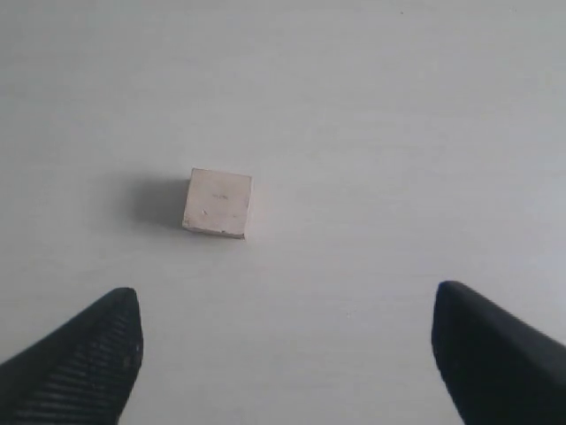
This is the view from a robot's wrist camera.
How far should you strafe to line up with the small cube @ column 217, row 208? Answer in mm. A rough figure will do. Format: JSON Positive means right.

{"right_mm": -41}

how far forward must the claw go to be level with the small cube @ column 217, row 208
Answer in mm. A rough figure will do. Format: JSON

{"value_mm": 159}

